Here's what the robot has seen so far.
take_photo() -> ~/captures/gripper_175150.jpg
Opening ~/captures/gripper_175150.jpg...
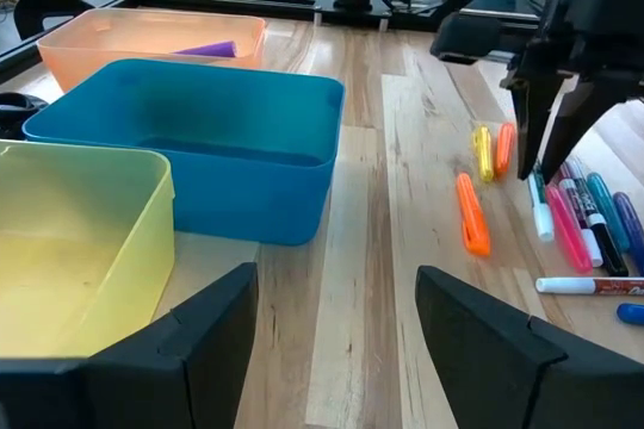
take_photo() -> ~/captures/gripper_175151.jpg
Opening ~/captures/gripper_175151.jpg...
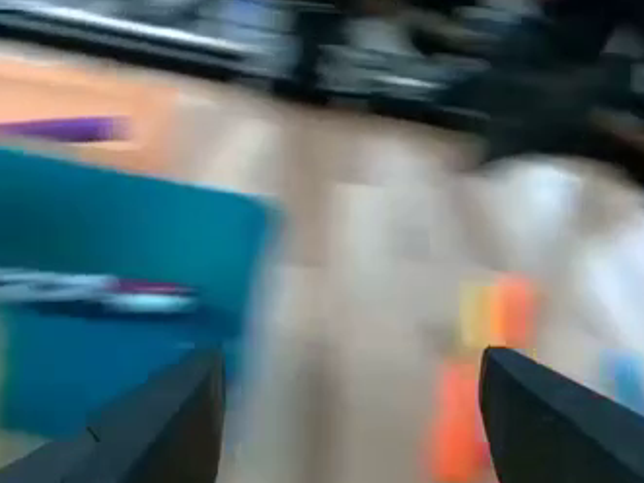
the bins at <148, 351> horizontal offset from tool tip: 68 mm left
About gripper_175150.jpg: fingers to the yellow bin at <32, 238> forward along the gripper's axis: 135 mm
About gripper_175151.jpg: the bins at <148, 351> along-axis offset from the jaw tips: 106 mm
